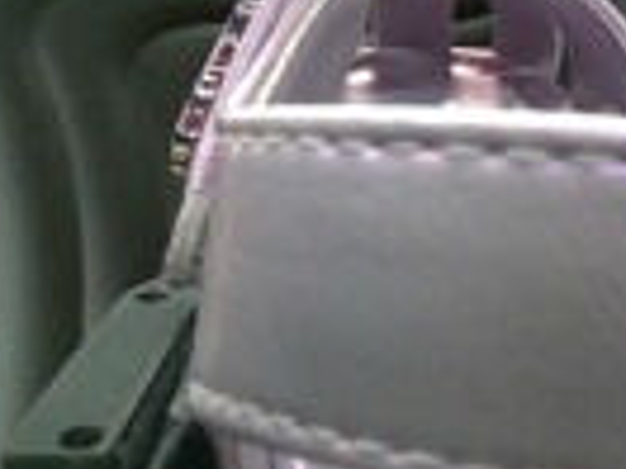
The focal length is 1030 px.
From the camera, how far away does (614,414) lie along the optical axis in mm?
56

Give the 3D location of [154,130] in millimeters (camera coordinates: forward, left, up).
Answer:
(259, 38, 25)

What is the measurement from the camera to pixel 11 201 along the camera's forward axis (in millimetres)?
234

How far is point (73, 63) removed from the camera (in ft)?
0.874

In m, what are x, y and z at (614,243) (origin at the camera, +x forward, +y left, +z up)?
(0.054, -0.016, -0.001)

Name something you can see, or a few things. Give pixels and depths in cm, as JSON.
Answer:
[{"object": "purple sandal", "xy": [547, 296], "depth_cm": 5.5}]

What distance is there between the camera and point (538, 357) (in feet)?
0.183

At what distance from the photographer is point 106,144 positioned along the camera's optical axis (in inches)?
9.90

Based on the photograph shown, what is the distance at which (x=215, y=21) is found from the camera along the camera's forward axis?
11.31 inches

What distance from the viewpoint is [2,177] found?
9.38 inches

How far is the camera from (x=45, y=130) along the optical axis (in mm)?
250
